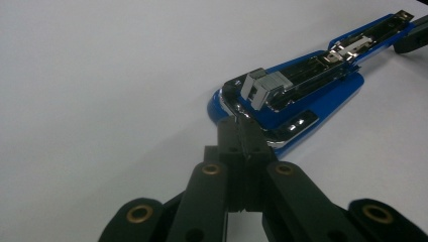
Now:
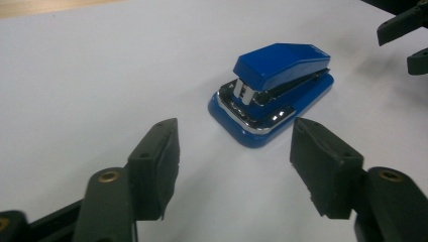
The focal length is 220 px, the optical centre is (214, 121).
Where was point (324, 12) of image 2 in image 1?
[350, 1]
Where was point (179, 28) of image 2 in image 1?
[180, 12]
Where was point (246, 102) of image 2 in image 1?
[257, 106]
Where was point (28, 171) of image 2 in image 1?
out of view
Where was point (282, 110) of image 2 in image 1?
[301, 118]
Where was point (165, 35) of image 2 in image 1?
[162, 19]
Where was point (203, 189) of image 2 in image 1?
hidden
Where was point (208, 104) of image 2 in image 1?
[208, 105]
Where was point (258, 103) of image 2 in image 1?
[272, 108]
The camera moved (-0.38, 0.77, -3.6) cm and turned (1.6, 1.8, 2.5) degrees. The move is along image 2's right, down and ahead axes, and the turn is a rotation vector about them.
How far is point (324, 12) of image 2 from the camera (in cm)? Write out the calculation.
In image 1: (350, 1)
Lens distortion: small
Corrected for the turn = (350, 1) rotated by (-1.6, -1.8, -2.5) degrees = (334, 5)
Disparity in x = 334 - 324 = 10 px
Pixels from centre = 334 - 214 = 120 px
Depth = (focal length · move right - pixels from centre · move ahead) / disparity = (220 · (-0.38) - 120 · (-3.6)) / 10 = (-83.6 - (-432)) / 10 = 348.4 / 10 = 34.8 cm
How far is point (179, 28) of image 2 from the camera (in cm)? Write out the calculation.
In image 1: (180, 12)
Lens distortion: small
Corrected for the turn = (180, 12) rotated by (-1.6, -1.8, -2.5) degrees = (169, 21)
Disparity in x = 169 - 179 = -10 px
Pixels from centre = 169 - 214 = -45 px
Depth = (focal length · move right - pixels from centre · move ahead) / disparity = (220 · (-0.38) - (-45) · (-3.6)) / (-10) = (-83.6 - 162) / (-10) = -245.6 / (-10) = 24.6 cm
